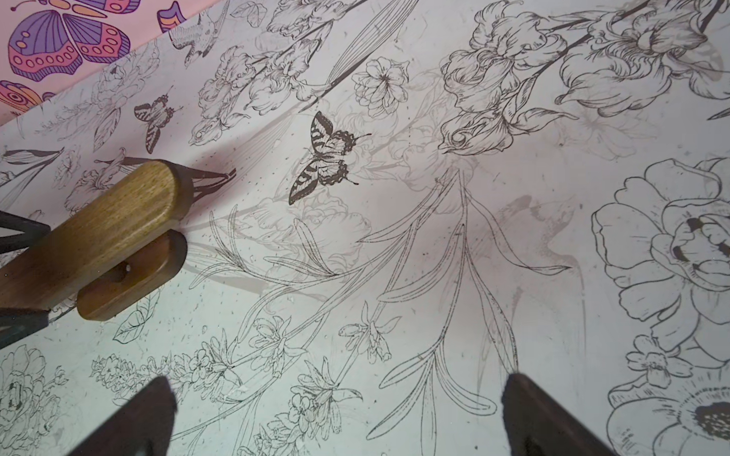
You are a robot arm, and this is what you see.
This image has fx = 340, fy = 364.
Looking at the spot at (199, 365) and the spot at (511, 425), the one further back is the spot at (199, 365).
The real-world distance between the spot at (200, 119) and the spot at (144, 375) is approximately 25.7 centimeters.
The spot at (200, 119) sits 37.7 centimeters from the camera.
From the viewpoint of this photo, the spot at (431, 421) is 22.0 centimeters away.
